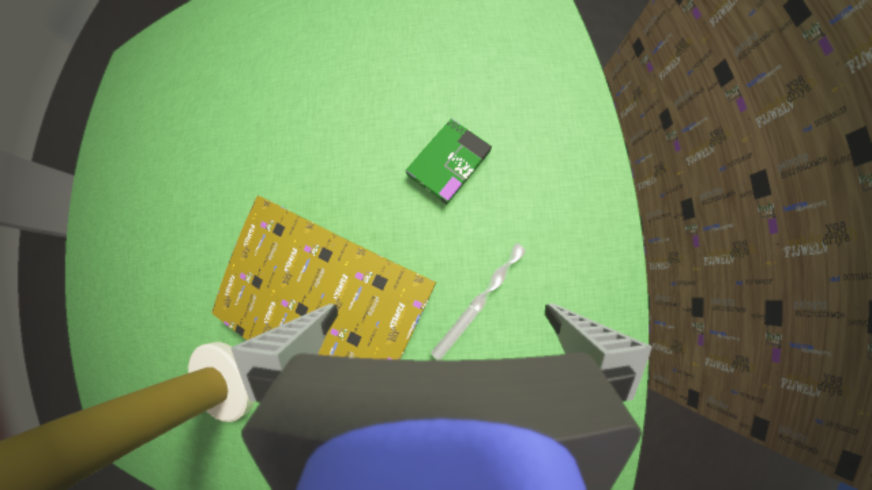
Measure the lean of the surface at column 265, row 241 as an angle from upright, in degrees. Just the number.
90
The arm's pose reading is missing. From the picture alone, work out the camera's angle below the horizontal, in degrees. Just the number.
84
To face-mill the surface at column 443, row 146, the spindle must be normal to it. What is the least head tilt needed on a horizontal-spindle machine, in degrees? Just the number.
90
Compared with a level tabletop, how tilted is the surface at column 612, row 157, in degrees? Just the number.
0
